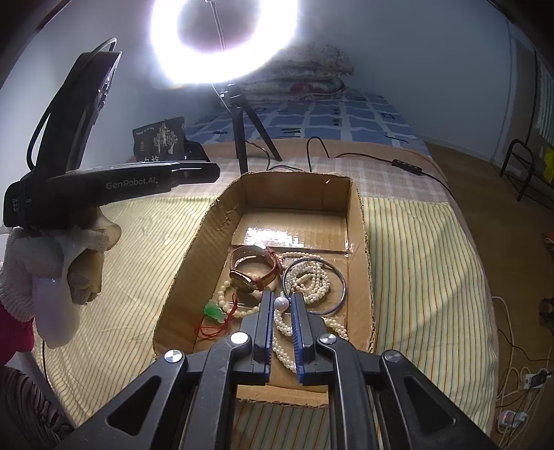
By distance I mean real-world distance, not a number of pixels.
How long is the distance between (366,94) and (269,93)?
672 mm

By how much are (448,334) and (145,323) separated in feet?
1.22

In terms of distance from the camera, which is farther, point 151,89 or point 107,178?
point 151,89

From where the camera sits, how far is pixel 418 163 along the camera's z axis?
1.369 feet

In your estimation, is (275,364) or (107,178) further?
(275,364)

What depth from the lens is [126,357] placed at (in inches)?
7.14

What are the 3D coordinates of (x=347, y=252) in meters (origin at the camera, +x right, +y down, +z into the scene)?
(0.088, 0.034, 0.254)

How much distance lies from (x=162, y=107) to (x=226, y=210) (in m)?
0.81

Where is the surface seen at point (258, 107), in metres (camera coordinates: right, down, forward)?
(-0.090, -0.577, 0.935)

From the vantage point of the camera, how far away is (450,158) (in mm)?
1118

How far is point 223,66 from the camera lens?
0.29 meters

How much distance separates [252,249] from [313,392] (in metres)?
0.18

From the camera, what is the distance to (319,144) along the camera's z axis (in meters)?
0.51

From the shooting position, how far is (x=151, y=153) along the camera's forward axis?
46.5 cm

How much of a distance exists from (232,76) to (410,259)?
0.41 metres

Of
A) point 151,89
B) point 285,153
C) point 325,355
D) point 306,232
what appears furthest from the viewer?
point 151,89

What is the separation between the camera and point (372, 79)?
114.0 cm

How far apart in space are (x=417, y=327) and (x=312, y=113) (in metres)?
0.84

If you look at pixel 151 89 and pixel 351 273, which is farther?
pixel 151 89

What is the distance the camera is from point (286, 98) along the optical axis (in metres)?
0.99

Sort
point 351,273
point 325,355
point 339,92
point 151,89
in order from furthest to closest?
point 339,92
point 151,89
point 351,273
point 325,355

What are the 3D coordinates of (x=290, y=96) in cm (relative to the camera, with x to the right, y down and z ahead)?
(7.1, -67.8, 98.0)

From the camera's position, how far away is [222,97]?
0.35 meters
